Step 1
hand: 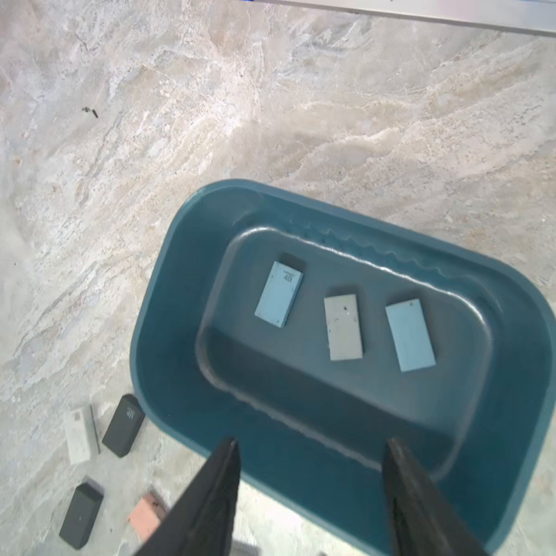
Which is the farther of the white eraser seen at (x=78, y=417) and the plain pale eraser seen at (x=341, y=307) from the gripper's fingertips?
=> The white eraser.
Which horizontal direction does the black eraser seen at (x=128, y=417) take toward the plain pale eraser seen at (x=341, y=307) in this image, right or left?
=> Right.
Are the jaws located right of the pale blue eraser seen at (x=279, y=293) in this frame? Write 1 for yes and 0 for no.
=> 1
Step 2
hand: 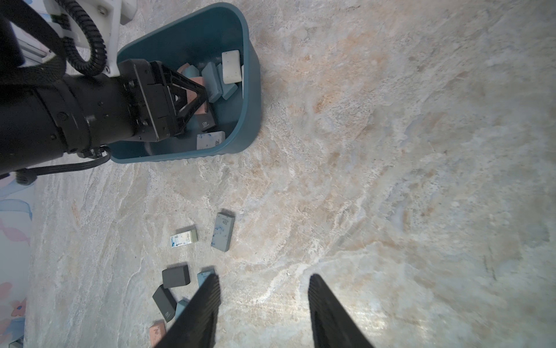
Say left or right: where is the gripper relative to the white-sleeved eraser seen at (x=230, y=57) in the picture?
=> Right.
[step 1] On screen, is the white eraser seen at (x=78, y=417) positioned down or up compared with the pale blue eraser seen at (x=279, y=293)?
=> Down.
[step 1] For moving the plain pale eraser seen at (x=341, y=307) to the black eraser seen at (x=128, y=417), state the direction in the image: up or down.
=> Down.
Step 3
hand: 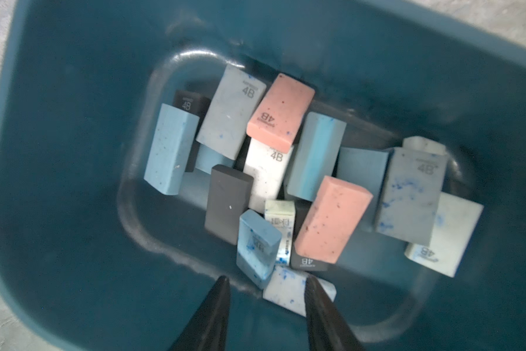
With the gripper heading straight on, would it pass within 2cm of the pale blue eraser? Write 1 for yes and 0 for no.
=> 1
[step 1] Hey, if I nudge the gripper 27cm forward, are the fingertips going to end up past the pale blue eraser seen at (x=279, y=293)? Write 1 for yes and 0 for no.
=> 1
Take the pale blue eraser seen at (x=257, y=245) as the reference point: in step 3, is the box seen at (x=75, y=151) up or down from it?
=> Up.
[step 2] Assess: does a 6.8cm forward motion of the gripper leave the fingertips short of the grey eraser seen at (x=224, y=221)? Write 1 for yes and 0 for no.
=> 1
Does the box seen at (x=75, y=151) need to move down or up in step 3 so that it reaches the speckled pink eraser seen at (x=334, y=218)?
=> Down.
